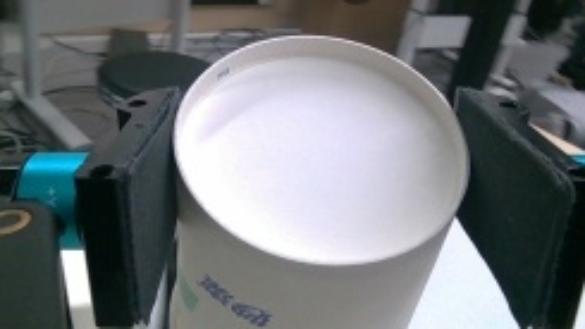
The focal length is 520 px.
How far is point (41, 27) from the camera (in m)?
1.71
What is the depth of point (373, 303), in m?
0.09
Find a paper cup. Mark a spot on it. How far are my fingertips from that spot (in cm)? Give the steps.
Where the fingertips would meet: pixel (314, 155), depth ≈ 11.4 cm
Paper cup: pixel (321, 149), depth ≈ 9.6 cm
Forward = object depth - fingertip depth = 9.6 - 11.4 = -1.8 cm
Right of the fingertips ≈ 0.0 cm
Down from the fingertips ≈ -0.2 cm
Total distance = √(forward² + right² + down²) = √((-1.8)² + 0.0² + (-0.2)²) = 1.8 cm
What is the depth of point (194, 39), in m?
2.70
